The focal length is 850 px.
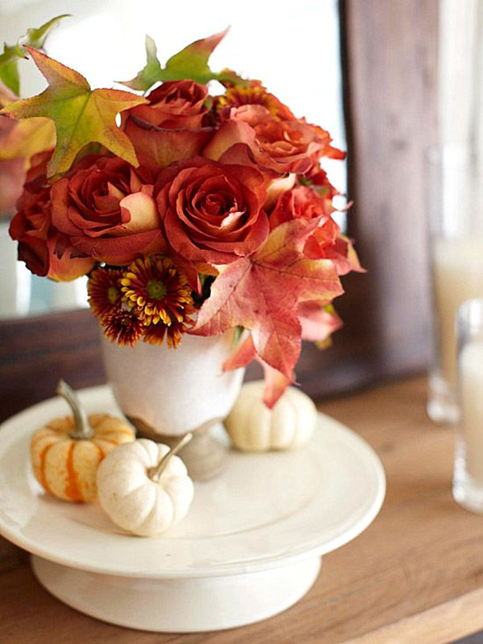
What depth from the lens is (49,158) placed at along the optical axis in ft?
2.26

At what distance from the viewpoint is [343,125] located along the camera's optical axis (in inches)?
40.2

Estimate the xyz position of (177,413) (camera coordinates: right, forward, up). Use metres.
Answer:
(-0.05, 0.73, -0.08)

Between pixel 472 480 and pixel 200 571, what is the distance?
34cm

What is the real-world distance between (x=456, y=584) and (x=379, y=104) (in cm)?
58

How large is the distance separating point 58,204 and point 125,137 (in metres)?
0.07

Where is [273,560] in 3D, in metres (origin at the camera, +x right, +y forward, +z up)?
(0.02, 0.63, -0.18)

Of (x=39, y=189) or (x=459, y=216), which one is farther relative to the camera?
(x=459, y=216)

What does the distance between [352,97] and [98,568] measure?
637 millimetres

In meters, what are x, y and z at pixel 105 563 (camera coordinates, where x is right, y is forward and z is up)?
(-0.10, 0.62, -0.18)

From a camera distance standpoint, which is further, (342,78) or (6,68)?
(342,78)

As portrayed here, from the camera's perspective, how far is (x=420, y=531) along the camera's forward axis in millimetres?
786

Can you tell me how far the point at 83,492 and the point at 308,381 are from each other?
396mm

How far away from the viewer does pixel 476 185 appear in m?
1.00

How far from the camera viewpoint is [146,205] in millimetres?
610

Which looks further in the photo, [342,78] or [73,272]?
[342,78]

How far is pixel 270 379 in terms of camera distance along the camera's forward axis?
0.74 m

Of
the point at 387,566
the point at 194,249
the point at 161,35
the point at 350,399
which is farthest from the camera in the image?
the point at 350,399

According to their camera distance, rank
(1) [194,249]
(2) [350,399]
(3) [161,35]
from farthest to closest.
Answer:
(2) [350,399] → (3) [161,35] → (1) [194,249]

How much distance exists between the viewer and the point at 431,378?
3.42 feet

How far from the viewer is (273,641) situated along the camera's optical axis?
2.12 feet

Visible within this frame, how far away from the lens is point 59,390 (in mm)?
728

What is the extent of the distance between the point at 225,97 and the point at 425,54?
48cm
